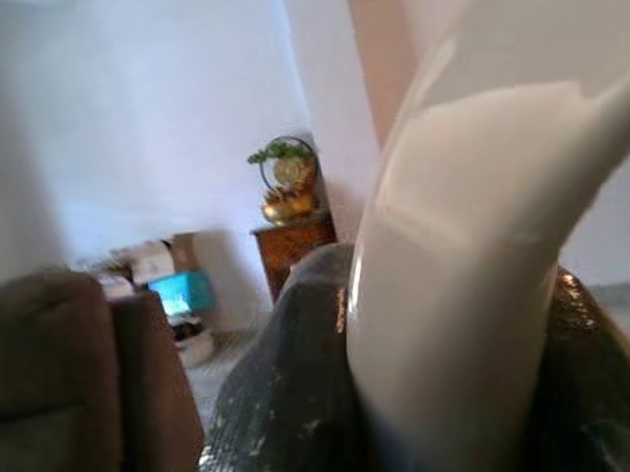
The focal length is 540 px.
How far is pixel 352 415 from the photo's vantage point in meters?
0.06

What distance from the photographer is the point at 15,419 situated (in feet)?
2.81

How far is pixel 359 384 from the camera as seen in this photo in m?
0.06

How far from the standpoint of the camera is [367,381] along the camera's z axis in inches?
2.40

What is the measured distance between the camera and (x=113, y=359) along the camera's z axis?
91.5 centimetres

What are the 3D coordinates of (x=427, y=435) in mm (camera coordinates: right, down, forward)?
(12, 22, 58)

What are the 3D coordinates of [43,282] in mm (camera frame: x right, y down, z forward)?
(-435, 76, 890)

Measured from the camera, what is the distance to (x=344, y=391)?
6.2 centimetres

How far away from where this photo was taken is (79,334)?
0.87 metres

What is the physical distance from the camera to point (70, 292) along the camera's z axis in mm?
895

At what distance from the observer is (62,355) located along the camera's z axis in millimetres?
855

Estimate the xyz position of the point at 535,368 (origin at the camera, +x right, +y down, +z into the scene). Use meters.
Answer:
(0.024, 0.014, 0.056)
